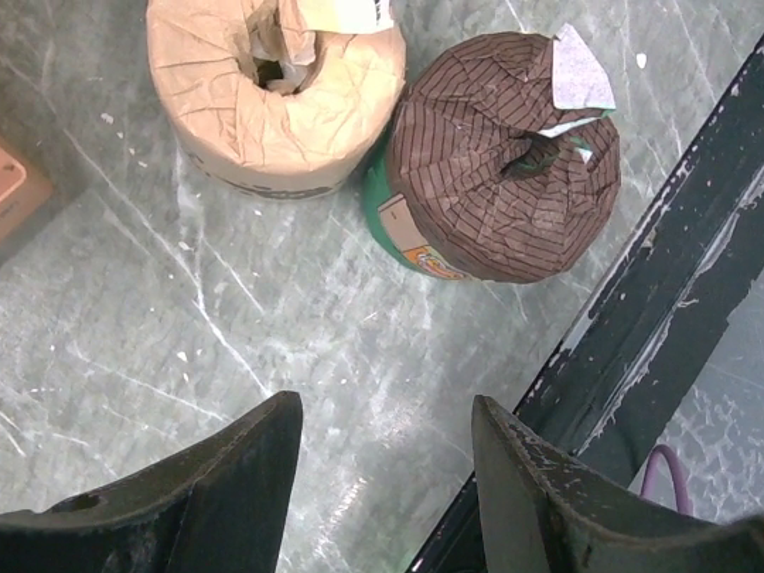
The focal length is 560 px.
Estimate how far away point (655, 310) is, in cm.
43.1
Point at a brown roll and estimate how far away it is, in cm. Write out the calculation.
Pixel: (508, 198)
Opposite edges: (431, 65), (577, 257)
Apparent size = sqrt((577 - 431)^2 + (257 - 65)^2) = 241 px
Real size: about 11.5 cm
Distance from the camera = focal length * real size / apparent size = 560 * 11.5 / 241 = 26.7 cm
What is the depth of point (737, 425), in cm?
46.4
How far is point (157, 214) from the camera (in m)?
0.331
